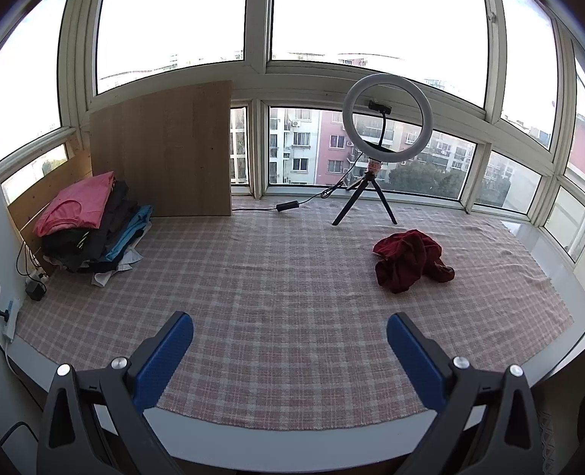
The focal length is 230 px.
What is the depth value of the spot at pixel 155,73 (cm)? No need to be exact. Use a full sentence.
The z-distance from the camera to the spot at pixel 155,73 is 53 cm.
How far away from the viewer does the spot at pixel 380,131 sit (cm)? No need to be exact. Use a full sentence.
The estimated depth of the spot at pixel 380,131 from the camera is 70 cm.
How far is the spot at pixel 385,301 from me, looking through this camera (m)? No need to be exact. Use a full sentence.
The distance from the camera to the spot at pixel 385,301 is 0.45 m.
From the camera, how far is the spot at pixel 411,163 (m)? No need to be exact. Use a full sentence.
The z-distance from the camera to the spot at pixel 411,163 is 0.78 m.
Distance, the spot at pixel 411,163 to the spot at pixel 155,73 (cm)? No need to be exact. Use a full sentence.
The actual distance between the spot at pixel 411,163 and the spot at pixel 155,73 is close to 97 cm.
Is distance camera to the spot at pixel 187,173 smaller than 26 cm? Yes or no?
No
